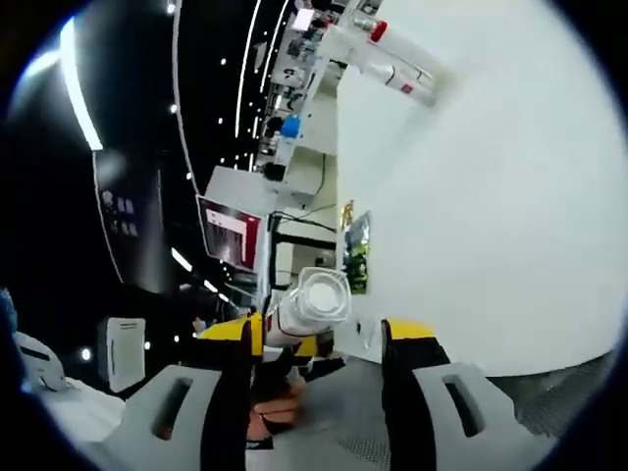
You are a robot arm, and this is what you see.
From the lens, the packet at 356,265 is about 40 cm away.
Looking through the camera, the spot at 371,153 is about 43 cm away.
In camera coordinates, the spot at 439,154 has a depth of 23 cm.
